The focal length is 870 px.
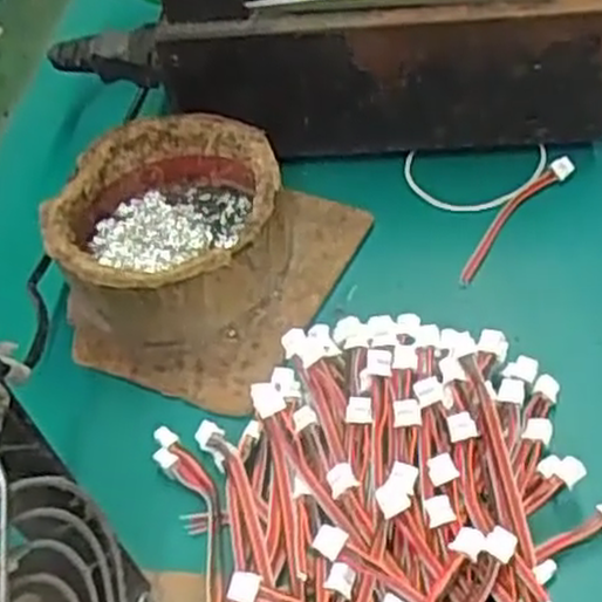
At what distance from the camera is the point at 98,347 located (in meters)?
0.329

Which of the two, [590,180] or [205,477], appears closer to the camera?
[205,477]

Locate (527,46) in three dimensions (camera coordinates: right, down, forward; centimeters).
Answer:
(8.6, -9.7, 32.1)

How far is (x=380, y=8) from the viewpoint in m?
0.323

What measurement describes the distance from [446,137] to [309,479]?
16.5 centimetres

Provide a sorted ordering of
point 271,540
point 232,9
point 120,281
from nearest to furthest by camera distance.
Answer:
point 271,540, point 120,281, point 232,9

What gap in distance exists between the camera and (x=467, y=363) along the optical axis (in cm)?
27.7

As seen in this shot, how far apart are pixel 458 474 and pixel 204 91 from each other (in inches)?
7.35

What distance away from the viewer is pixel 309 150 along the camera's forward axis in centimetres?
37.2

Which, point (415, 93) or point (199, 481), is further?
point (415, 93)

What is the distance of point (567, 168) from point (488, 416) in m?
0.129

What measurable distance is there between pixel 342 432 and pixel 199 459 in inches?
1.95

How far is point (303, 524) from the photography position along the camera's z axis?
26.0 centimetres

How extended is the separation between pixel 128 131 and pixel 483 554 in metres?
0.205

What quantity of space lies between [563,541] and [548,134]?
176 mm

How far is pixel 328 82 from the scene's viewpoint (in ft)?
1.122

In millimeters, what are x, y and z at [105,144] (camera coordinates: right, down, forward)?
(-74, -60, 341)

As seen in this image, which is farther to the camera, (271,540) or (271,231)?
(271,231)

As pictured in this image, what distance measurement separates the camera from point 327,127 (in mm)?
360

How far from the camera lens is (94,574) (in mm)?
221

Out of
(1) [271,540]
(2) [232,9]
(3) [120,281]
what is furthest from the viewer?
(2) [232,9]

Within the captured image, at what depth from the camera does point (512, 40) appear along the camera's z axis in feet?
1.048

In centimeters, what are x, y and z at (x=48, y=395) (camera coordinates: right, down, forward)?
(-8.8, 3.3, 32.1)
